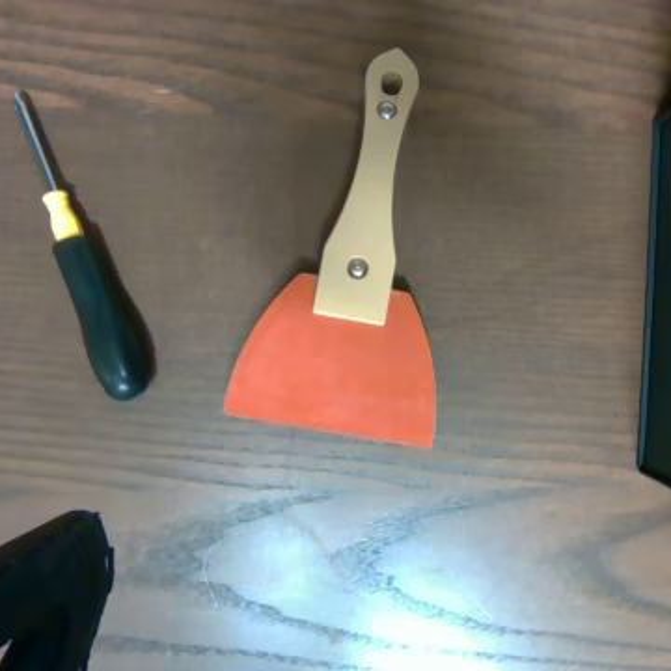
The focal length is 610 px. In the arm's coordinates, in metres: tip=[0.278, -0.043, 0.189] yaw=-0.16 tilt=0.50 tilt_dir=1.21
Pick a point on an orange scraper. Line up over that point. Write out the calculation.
Orange scraper: at (334, 373)
Where the gripper would land: (362, 422)
Error right in the picture ≈ -0.014 m
Error up in the picture ≈ 0.022 m
Picture right, in the arm's axes = (cos(yaw), sin(yaw)) = (cos(-0.16), sin(-0.16)) = (0.987, -0.159)
Picture up, in the arm's axes = (-sin(yaw), cos(yaw)) = (0.159, 0.987)
Move = error right × picture right + error up × picture up = -0.014 × (0.987, -0.159) + 0.022 × (0.159, 0.987) = (-0.010, 0.024) m
Goal = tip + move = (0.278, -0.043) + (-0.010, 0.024) = (0.268, -0.019) m
Length of the move = √((-0.010)² + 0.024²) = 0.026 m
Lined up already (within 0.02 m)? 0.026 ≥ 0.02, so no
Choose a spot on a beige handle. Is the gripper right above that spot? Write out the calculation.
Beige handle: at (358, 250)
Where the gripper would land: (362, 422)
Error right in the picture ≈ -0.003 m
Error up in the picture ≈ 0.080 m
Picture right, in the arm's axes = (cos(yaw), sin(yaw)) = (cos(-0.16), sin(-0.16)) = (0.987, -0.159)
Picture up, in the arm's axes = (-sin(yaw), cos(yaw)) = (0.159, 0.987)
Move = error right × picture right + error up × picture up = -0.003 × (0.987, -0.159) + 0.080 × (0.159, 0.987) = (0.010, 0.079) m
Goal = tip + move = (0.278, -0.043) + (0.010, 0.079) = (0.288, 0.036) m
Length of the move = √(0.010² + 0.079²) = 0.080 m
Lined up (within 0.02 m)? 0.080 ≥ 0.02, so no
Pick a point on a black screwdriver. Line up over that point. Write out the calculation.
Black screwdriver: at (110, 323)
Where the gripper would land: (362, 422)
Error right in the picture ≈ -0.112 m
Error up in the picture ≈ 0.045 m
Picture right, in the arm's axes = (cos(yaw), sin(yaw)) = (cos(-0.16), sin(-0.16)) = (0.987, -0.159)
Picture up, in the arm's axes = (-sin(yaw), cos(yaw)) = (0.159, 0.987)
Move = error right × picture right + error up × picture up = -0.112 × (0.987, -0.159) + 0.045 × (0.159, 0.987) = (-0.103, 0.062) m
Goal = tip + move = (0.278, -0.043) + (-0.103, 0.062) = (0.175, 0.019) m
Length of the move = √((-0.103)² + 0.062²) = 0.120 m
Lined up already (within 0.02 m)? 0.120 ≥ 0.02, so no
